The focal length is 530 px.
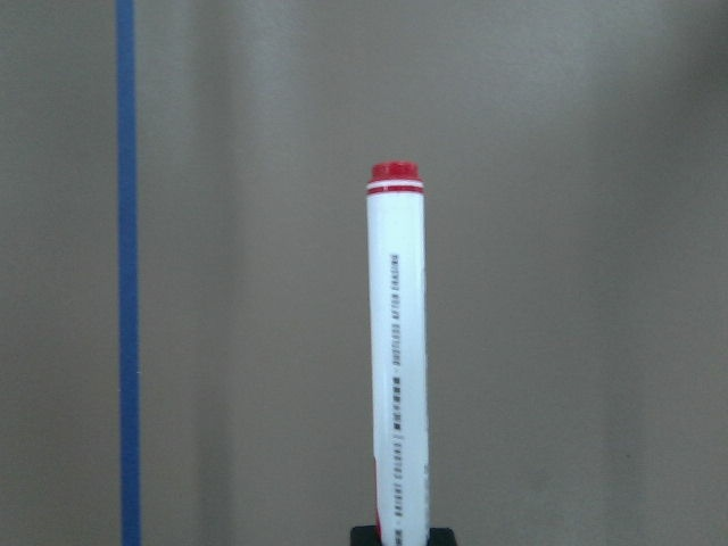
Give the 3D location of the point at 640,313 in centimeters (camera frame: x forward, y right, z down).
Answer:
(30.3, 15.9, 2.2)

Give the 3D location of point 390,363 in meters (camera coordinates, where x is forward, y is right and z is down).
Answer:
(0.129, 0.007, 0.022)

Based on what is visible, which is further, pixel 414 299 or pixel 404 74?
pixel 404 74

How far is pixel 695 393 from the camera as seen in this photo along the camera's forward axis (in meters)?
0.30

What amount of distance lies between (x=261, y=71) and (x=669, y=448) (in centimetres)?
31.4

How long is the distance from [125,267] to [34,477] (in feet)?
0.39

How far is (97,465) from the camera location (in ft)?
0.91

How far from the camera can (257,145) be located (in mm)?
287

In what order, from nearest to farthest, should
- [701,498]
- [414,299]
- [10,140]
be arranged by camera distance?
[414,299] < [10,140] < [701,498]

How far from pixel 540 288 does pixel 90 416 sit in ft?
0.83

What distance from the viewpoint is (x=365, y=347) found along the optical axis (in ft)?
0.95

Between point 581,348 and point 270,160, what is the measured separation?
0.20 m

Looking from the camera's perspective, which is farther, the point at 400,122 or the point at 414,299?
the point at 400,122

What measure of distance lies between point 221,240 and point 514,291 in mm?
165

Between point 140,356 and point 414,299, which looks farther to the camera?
point 140,356

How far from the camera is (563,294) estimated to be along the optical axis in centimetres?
29.9

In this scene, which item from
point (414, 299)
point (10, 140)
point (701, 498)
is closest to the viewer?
point (414, 299)

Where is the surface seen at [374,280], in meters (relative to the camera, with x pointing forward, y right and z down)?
(0.130, 0.003, 0.001)

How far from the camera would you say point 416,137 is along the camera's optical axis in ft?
0.96

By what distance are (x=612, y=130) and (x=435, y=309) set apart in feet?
0.48

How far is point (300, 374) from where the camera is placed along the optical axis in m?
0.29

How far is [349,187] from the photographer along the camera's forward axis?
29.1 cm

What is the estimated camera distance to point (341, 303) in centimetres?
28.9
